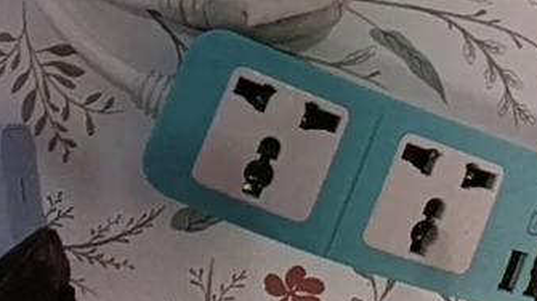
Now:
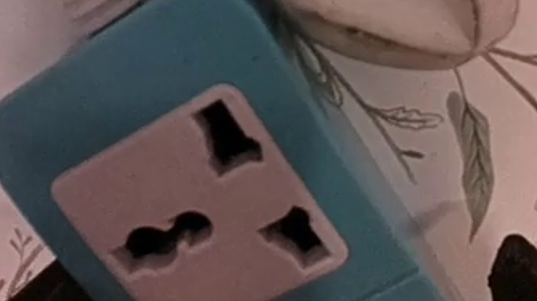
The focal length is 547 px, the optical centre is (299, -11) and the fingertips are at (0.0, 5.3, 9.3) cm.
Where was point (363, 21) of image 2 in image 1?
[280, 15]
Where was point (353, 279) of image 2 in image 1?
[361, 123]
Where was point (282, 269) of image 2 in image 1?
[325, 140]
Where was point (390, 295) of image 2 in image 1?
[386, 121]
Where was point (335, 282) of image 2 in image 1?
[354, 131]
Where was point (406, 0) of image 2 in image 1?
out of view
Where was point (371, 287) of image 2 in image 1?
[373, 123]
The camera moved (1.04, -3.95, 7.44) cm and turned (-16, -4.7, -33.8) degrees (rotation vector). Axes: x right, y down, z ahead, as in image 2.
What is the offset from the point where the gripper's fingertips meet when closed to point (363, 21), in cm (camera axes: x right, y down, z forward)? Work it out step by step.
Same point in image 1: (280, 15)
Lens distortion: small
Without the rotation = (280, 15) rotated by (16, 4.7, 33.8) degrees = (356, -134)
Disparity in y = -134 − 21 = -155 px
Pixels from centre = -134 − (-11) = -123 px
Depth = (focal length × move down − pixels from centre × move ahead) ÷ disparity = (547 × (-3.95) − (-123) × 7.44) ÷ (-155) = (-2160.65 − (-915.12)) ÷ (-155) = -1245.53 ÷ (-155) = 8.0 cm
Right of the camera = (x − centre x) × depth ÷ focal length = (363 − 299) × 8.0 ÷ 547 = 0.9 cm
Down from the camera = (y − centre y) × depth ÷ focal length = (21 − (-11)) × 8.0 ÷ 547 = 0.5 cm
Offset = (right, down, depth) − fingertips = (0.9, 0.5, 8.0) − (0.0, 5.3, 9.3) = (0.9, -4.8, -1.3) cm
Would closing now pinch that exact spot? no
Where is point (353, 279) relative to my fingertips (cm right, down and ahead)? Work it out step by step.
Same point in image 1: (361, 123)
Lens distortion: too large to triangulate
Depth ≈ 7.5 cm
Right of the camera ≈ 0.8 cm
Down from the camera ≈ 4.4 cm
Offset = (right, down, depth) − fingertips = (0.8, 4.4, 7.5) − (0.0, 5.3, 9.3) = (0.8, -0.9, -1.8) cm
Would closing now pinch that exact spot? maybe
